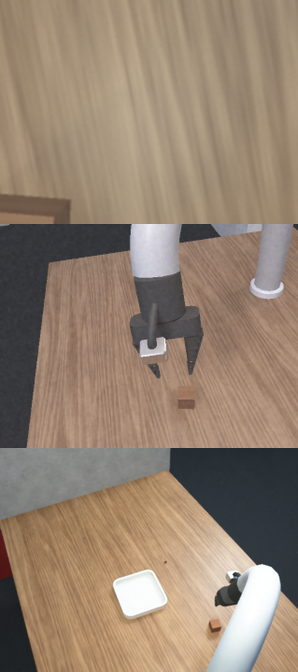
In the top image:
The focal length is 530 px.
Pixel column 142, row 159 lies at roughly 7.7 inches from the camera.
In camera coordinates, pixel column 55, row 87 has a depth of 7.8 inches.
Taking depth into account, pixel column 173, row 9 and pixel column 271, row 148 are 2.4 inches apart.
The direct distance between pixel column 142, row 159 and pixel column 55, row 87 works out to 1.6 inches.
The distance between the lens and pixel column 271, row 148 is 7.7 inches.
In camera coordinates, pixel column 173, row 9 has a depth of 7.7 inches.
